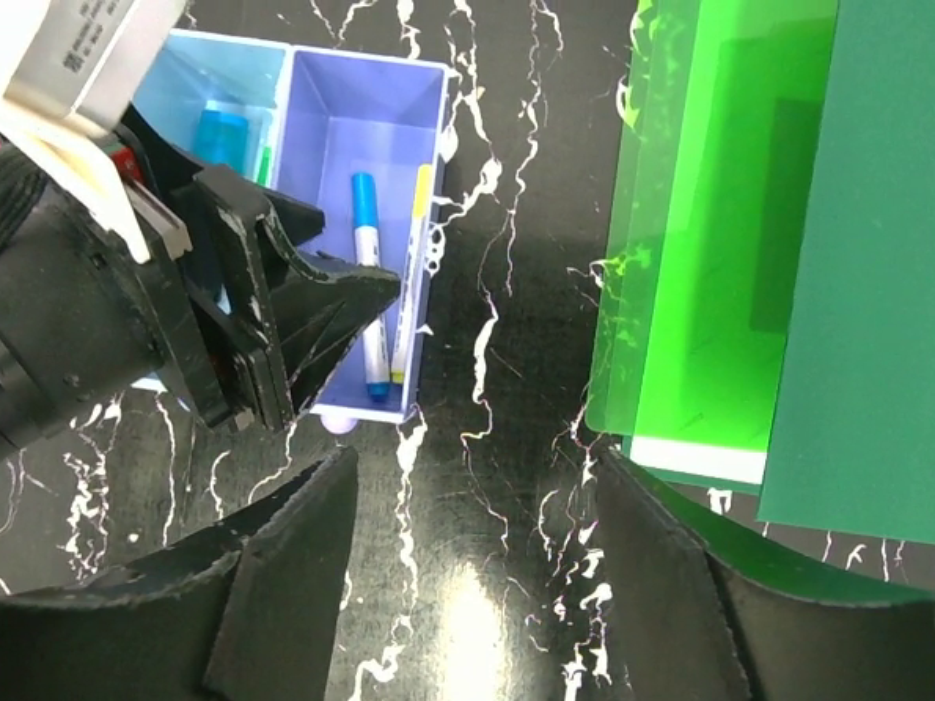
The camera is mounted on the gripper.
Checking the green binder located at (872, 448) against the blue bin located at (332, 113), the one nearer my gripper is the green binder.
